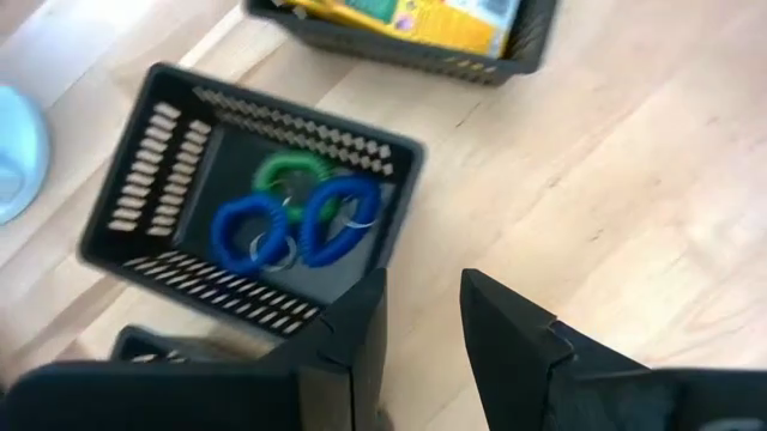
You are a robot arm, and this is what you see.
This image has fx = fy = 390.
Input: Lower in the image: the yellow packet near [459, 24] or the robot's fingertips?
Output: The robot's fingertips are lower in the image.
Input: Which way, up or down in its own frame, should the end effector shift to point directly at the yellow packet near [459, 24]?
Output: You'd move up.
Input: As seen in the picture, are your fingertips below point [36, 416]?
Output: No.
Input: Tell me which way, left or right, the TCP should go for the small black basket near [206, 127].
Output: Left.
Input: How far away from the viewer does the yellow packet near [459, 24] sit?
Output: That's 21.6 centimeters.
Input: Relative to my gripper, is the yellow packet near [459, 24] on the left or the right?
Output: The answer is right.
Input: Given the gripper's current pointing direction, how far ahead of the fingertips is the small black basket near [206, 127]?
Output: 15.2 centimeters from the fingertips.
